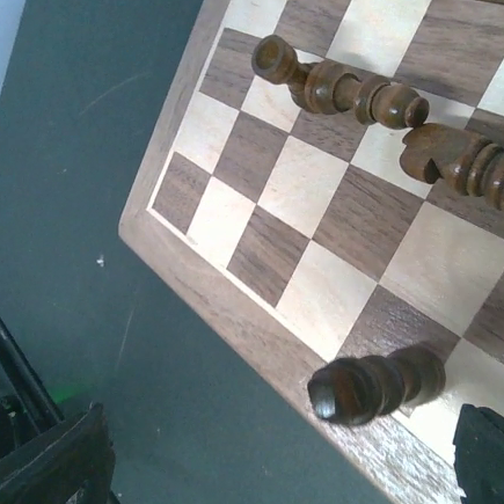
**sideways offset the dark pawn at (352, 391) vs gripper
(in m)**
0.015 m to the right

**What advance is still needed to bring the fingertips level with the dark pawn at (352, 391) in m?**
0.005 m

